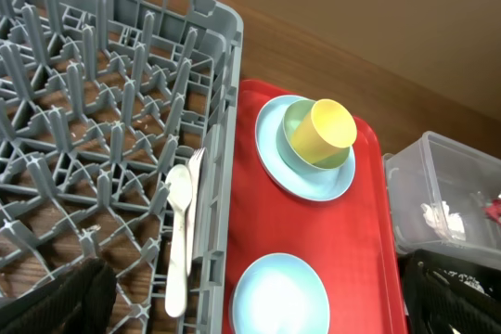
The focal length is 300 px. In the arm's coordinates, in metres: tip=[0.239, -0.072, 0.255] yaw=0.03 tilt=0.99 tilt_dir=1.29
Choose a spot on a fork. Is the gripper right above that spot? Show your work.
Fork: pixel (194, 165)
Spot straight below the gripper: (151, 302)
Gap right in the picture ≈ 0.022 m
Gap up in the picture ≈ 0.149 m
Picture right, in the arm's axes = (cos(yaw), sin(yaw)) = (cos(0.03), sin(0.03)) = (1.000, 0.030)
Picture up, in the arm's axes = (-sin(yaw), cos(yaw)) = (-0.030, 1.000)
Move = gap right · picture right + gap up · picture up = 0.022 · (1.000, 0.030) + 0.149 · (-0.030, 1.000) = (0.018, 0.150) m
Goal = tip + move = (0.239, -0.072) + (0.018, 0.150) = (0.257, 0.078) m
Distance to move = √(0.018² + 0.150²) = 0.151 m
Lined up (within 0.02 m)? 0.151 ≥ 0.02, so no
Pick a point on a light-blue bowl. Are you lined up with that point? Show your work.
Light-blue bowl: pixel (280, 301)
Spot straight below the gripper: (151, 302)
Gap right in the picture ≈ 0.149 m
Gap up in the picture ≈ 0.005 m
Picture right, in the arm's axes = (cos(yaw), sin(yaw)) = (cos(0.03), sin(0.03)) = (1.000, 0.030)
Picture up, in the arm's axes = (-sin(yaw), cos(yaw)) = (-0.030, 1.000)
Move = gap right · picture right + gap up · picture up = 0.149 · (1.000, 0.030) + 0.005 · (-0.030, 1.000) = (0.149, 0.009) m
Goal = tip + move = (0.239, -0.072) + (0.149, 0.009) = (0.388, -0.063) m
Distance to move = √(0.149² + 0.009²) = 0.149 m
Lined up (within 0.02 m)? 0.149 ≥ 0.02, so no
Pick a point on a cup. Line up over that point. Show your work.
Cup: pixel (324, 135)
Spot straight below the gripper: (151, 302)
Gap right in the picture ≈ 0.177 m
Gap up in the picture ≈ 0.203 m
Picture right, in the arm's axes = (cos(yaw), sin(yaw)) = (cos(0.03), sin(0.03)) = (1.000, 0.030)
Picture up, in the arm's axes = (-sin(yaw), cos(yaw)) = (-0.030, 1.000)
Move = gap right · picture right + gap up · picture up = 0.177 · (1.000, 0.030) + 0.203 · (-0.030, 1.000) = (0.171, 0.208) m
Goal = tip + move = (0.239, -0.072) + (0.171, 0.208) = (0.410, 0.136) m
Distance to move = √(0.171² + 0.208²) = 0.269 m
Lined up already (within 0.02 m)? 0.269 ≥ 0.02, so no
